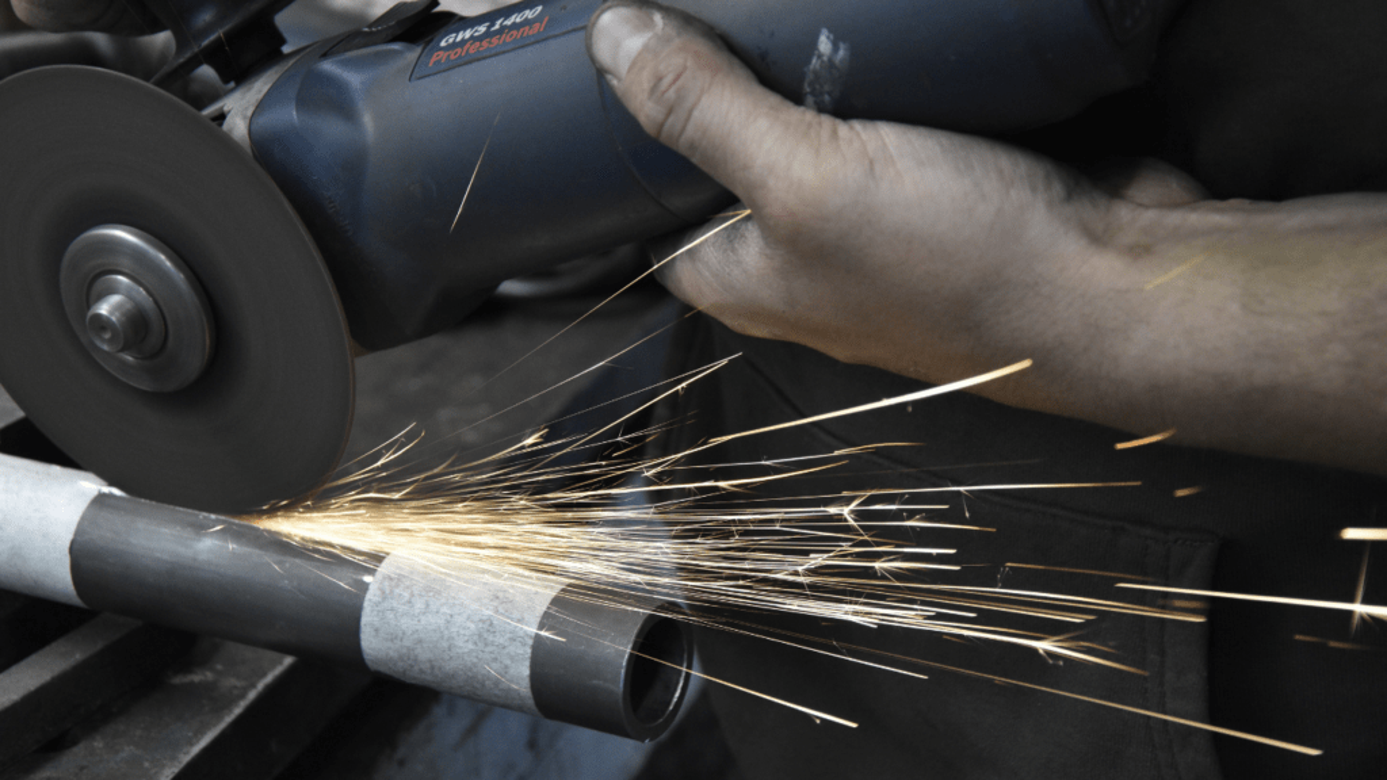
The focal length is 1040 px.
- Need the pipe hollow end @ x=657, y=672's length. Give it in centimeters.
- 2.8 cm.
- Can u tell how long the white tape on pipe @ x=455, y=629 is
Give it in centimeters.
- 4.9 cm.
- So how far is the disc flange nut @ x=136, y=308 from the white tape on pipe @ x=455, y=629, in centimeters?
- 10.8 cm.
